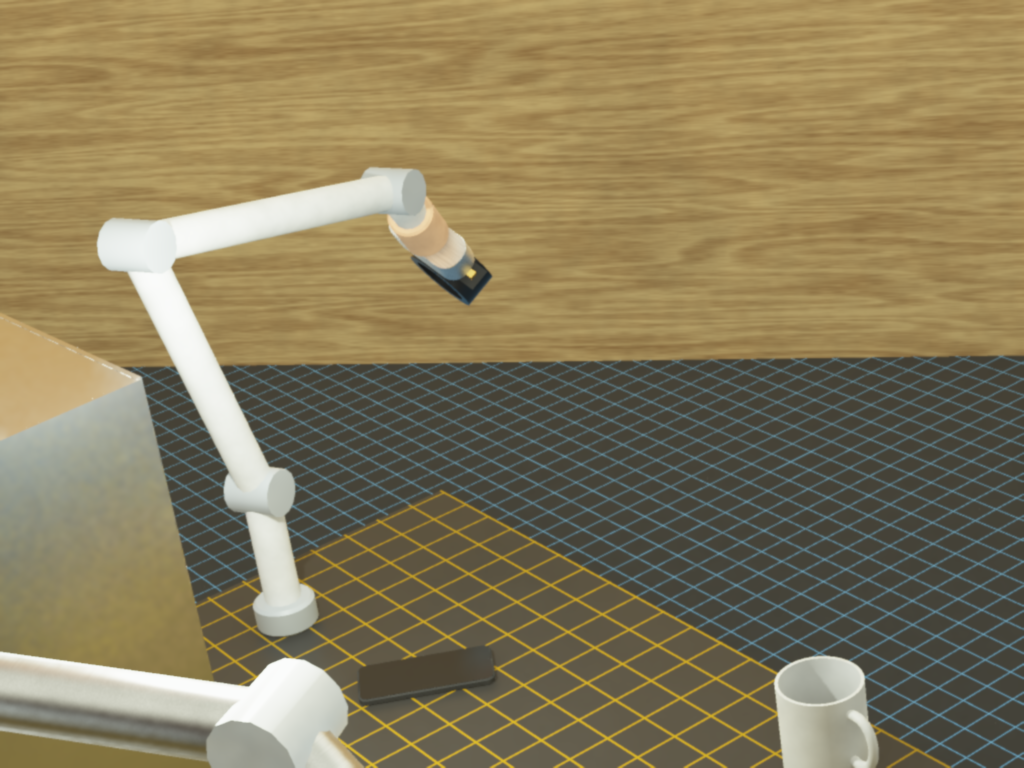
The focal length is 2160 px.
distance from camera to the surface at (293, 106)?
~15.4 ft
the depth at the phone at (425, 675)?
~7.9 ft
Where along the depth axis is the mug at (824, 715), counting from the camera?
~6.9 ft
